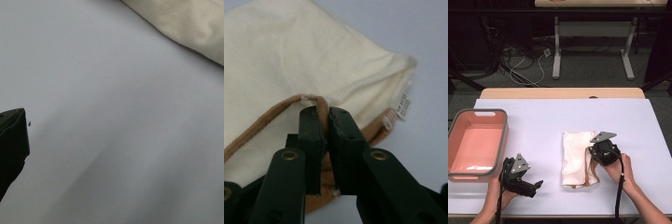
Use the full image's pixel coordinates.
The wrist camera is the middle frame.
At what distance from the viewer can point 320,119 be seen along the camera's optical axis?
0.099 meters

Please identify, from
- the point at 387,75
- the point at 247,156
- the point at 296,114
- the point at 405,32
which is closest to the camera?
the point at 247,156

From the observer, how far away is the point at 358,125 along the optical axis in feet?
0.446

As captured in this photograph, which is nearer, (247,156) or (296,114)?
(247,156)

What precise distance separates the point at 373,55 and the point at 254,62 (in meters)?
0.097

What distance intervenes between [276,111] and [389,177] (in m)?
0.078

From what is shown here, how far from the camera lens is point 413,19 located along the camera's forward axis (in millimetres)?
213

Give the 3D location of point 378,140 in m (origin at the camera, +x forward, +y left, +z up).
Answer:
(0.133, -0.026, -0.018)

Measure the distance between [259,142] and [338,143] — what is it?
2.00 inches

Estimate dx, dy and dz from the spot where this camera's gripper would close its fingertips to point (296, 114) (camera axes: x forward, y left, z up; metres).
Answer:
(0.014, 0.017, 0.005)

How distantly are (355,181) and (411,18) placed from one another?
191 millimetres

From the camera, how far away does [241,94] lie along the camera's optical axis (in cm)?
12.2

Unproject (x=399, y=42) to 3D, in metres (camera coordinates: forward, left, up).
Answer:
(0.195, -0.056, 0.063)

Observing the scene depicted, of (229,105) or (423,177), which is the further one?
(423,177)

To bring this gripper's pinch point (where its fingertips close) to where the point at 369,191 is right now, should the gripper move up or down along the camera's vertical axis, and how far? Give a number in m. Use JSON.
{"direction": "down", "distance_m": 0.019}

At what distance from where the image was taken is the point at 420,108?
16.9cm

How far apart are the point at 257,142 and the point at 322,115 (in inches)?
1.56

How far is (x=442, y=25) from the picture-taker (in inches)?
8.63

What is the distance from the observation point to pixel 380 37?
19.1cm

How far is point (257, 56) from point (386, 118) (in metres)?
0.104

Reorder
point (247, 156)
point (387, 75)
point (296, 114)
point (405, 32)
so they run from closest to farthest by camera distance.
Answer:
point (247, 156), point (296, 114), point (387, 75), point (405, 32)

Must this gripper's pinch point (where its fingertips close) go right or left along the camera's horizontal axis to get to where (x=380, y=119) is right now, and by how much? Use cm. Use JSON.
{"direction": "right", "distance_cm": 3.7}

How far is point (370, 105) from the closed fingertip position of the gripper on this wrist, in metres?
0.050

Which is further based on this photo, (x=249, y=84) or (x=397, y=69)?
(x=397, y=69)

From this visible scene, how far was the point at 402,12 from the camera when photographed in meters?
0.214

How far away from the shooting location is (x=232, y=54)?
141 millimetres

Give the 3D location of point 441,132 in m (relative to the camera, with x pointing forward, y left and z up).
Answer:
(0.165, -0.078, -0.015)
